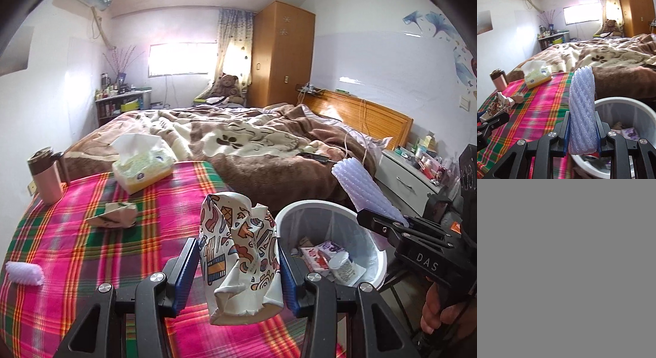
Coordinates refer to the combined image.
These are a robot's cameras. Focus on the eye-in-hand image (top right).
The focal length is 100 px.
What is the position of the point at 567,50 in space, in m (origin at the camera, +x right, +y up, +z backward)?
(-0.001, 0.467, -1.207)

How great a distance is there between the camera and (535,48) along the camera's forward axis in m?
2.287

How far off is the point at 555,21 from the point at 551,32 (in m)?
0.403

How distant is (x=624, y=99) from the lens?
0.910 feet

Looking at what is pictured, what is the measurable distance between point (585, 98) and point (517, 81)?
61.5 cm

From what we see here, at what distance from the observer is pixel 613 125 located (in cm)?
33.1

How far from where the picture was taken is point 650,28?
3.549ft

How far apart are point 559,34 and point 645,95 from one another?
2263 mm

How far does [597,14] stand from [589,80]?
276.0 cm

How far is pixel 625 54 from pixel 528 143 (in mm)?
871

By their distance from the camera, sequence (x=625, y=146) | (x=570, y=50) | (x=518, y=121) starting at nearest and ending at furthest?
(x=625, y=146), (x=518, y=121), (x=570, y=50)

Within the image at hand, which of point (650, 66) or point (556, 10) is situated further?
point (556, 10)

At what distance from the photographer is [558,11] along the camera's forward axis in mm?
2183

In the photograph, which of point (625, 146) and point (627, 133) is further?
point (627, 133)

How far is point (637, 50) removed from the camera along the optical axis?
78.8 centimetres

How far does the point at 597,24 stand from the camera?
2.169 meters

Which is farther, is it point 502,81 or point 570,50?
point 570,50

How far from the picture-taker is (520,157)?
0.174ft

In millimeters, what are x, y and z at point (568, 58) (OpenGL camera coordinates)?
(10, 266, -864)

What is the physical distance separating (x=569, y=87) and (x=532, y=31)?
2352mm

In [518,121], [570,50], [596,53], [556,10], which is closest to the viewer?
[518,121]

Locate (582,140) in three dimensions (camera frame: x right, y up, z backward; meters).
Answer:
(0.013, -0.043, -0.080)

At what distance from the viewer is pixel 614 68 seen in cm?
60.4
